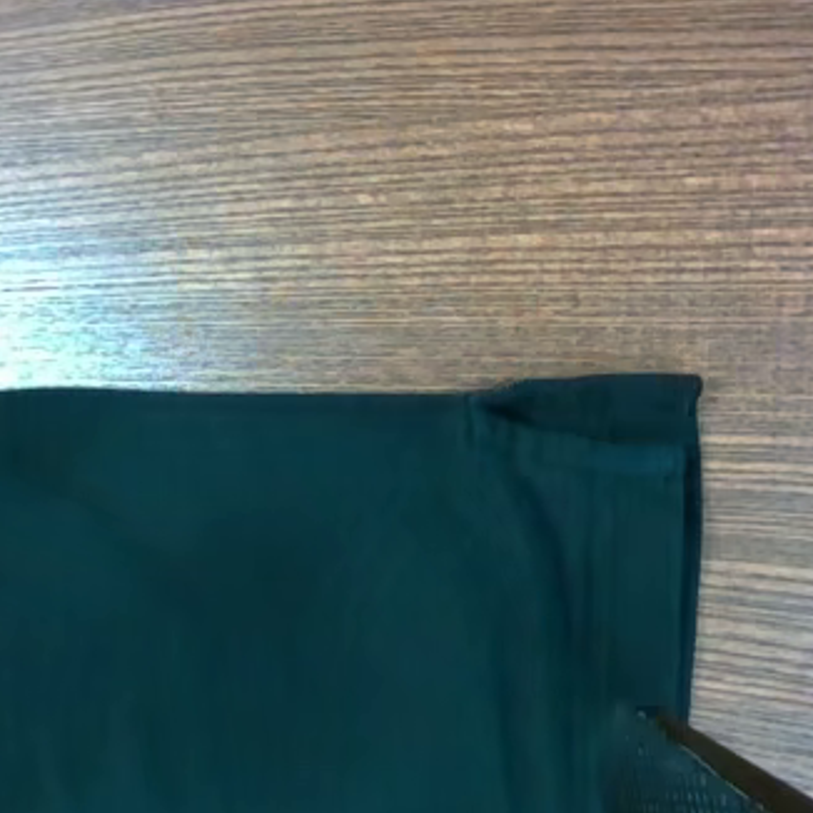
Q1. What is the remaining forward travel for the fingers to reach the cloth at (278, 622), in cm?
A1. 9.1 cm

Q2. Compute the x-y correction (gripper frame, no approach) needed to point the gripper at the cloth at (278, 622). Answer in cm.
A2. 0.3 cm left / 5.1 cm down

